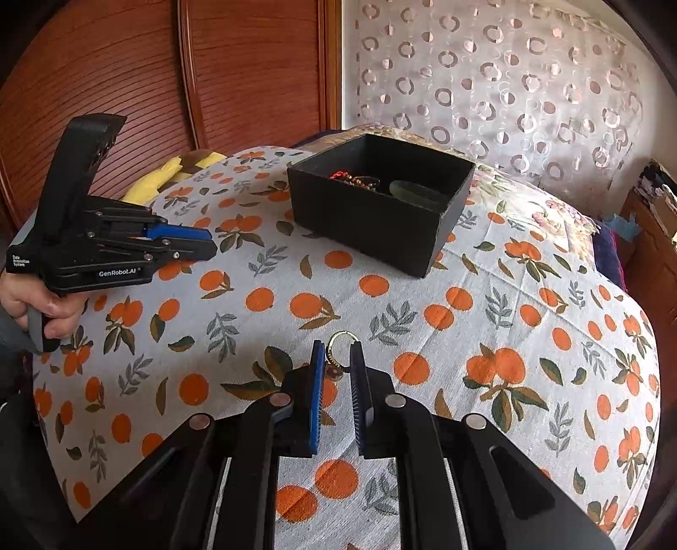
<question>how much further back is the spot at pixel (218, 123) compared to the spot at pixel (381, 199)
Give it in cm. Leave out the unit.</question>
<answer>58</answer>
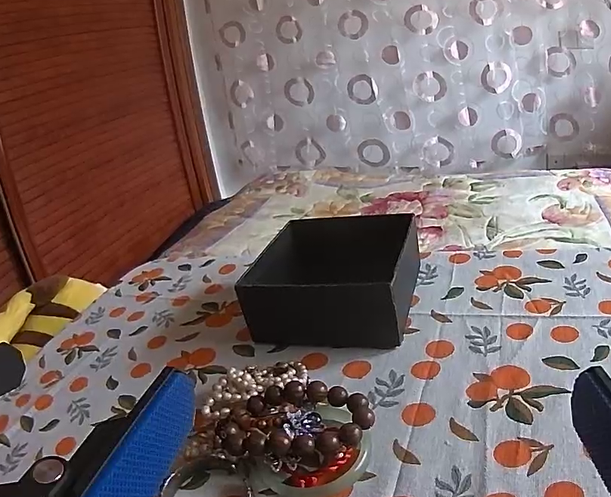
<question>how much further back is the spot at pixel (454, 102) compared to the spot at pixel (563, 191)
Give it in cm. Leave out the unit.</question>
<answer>85</answer>
